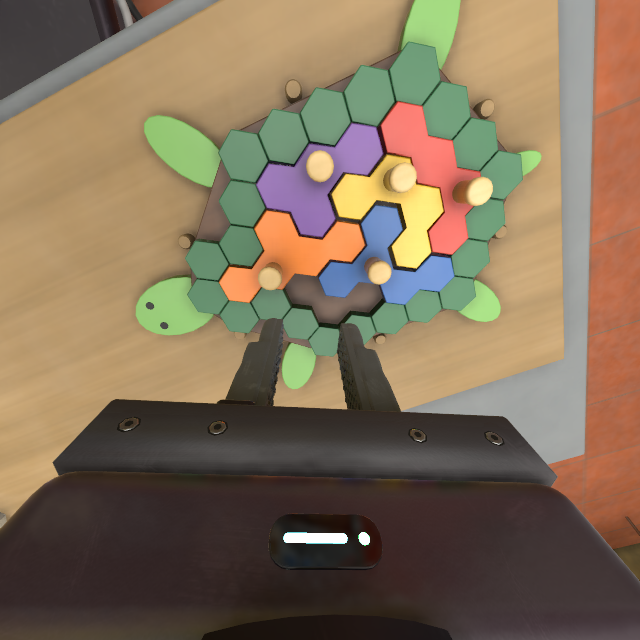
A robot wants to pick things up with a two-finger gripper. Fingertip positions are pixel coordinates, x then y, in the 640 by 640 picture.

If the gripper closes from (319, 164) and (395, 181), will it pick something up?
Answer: No

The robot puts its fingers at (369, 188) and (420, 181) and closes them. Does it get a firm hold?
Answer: Yes

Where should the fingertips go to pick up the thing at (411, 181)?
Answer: [[390, 144], [398, 212]]

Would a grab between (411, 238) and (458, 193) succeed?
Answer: No

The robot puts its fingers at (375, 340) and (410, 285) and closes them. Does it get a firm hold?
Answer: No

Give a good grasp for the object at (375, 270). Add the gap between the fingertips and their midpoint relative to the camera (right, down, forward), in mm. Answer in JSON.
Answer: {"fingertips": [[355, 286], [395, 246]], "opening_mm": 37, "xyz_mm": [37, -35, 182]}

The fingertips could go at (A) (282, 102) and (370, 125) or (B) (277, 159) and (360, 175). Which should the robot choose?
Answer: B

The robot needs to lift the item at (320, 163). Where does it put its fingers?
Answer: [[288, 159], [349, 179]]

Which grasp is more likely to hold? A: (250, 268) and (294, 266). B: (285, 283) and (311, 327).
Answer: A

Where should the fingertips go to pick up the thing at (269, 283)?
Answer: [[246, 272], [299, 273]]

